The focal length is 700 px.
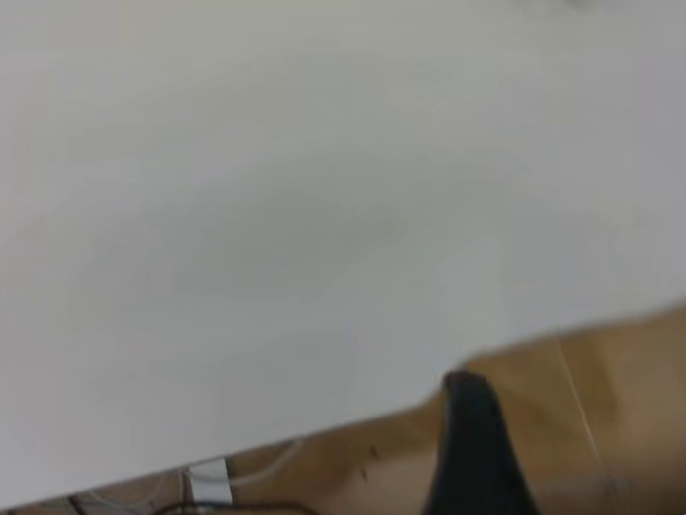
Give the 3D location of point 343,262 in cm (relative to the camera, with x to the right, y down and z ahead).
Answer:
(0.0, 0.3, 48.0)

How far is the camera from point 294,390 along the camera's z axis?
1.492 ft

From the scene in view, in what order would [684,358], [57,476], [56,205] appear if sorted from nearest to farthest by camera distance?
[57,476] < [56,205] < [684,358]

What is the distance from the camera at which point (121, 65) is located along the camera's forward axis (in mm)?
525

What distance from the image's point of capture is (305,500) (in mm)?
1120

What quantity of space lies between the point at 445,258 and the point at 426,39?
6.77 inches

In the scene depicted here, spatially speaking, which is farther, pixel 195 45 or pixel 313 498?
pixel 313 498

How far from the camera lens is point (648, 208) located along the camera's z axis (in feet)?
1.604

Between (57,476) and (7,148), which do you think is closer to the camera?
(57,476)

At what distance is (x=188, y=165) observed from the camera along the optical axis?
19.76 inches

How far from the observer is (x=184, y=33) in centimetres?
53.3

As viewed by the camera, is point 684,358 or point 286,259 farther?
point 684,358

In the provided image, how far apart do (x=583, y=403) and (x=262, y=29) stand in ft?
3.163

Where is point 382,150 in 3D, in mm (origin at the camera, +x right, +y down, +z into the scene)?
(28, -77, 504)

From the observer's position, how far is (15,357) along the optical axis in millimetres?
464

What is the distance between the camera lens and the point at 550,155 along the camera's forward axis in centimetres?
50.1

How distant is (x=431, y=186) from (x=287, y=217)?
0.104m

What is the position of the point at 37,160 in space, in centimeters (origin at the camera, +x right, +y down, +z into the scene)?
(-21.6, -6.9, 50.4)

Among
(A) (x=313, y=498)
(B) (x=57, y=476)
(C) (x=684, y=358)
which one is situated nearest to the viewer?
(B) (x=57, y=476)

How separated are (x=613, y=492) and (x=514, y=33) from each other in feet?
3.040

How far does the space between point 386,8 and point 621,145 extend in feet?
0.659

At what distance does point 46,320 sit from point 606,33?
449 millimetres

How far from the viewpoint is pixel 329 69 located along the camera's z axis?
52.3 cm
